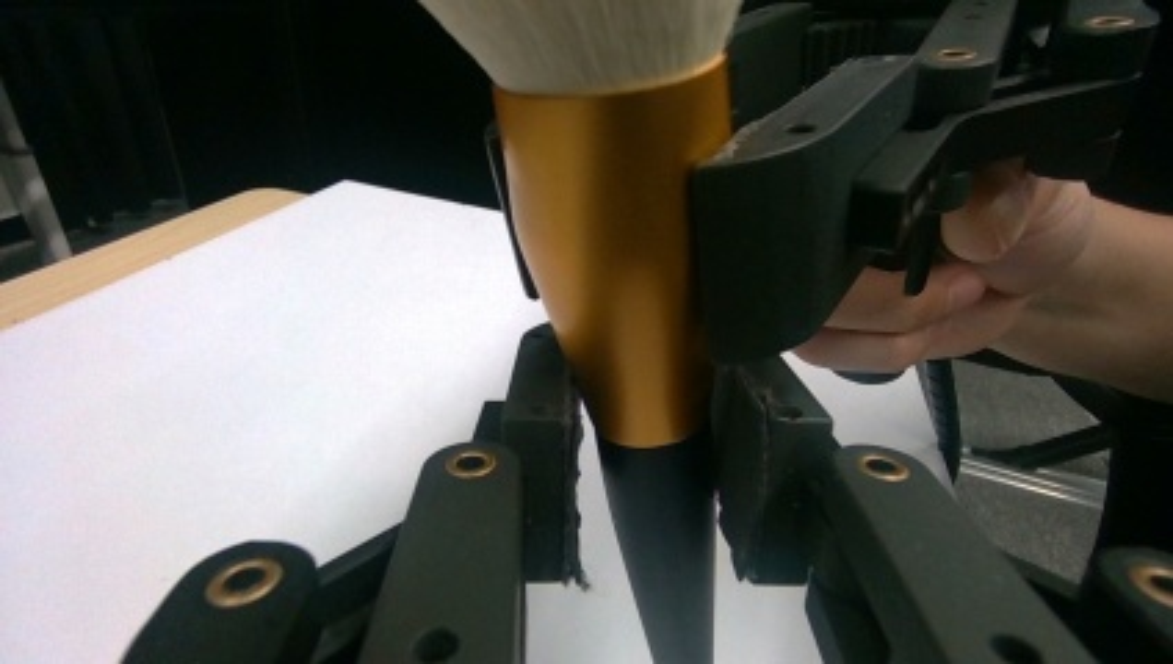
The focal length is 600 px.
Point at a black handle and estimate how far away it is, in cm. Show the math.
Location: (665, 554)
Endpoints: (620, 548), (712, 546)
Apparent size = √((712 - 620)² + (548 - 546)²) = 92 px
Actual size ≈ 1.5 cm
Distance = focal length · actual size / apparent size = 600 · 1.5 / 92 = 9.8 cm
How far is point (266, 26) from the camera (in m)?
1.223
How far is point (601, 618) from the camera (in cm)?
21.8
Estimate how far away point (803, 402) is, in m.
0.075
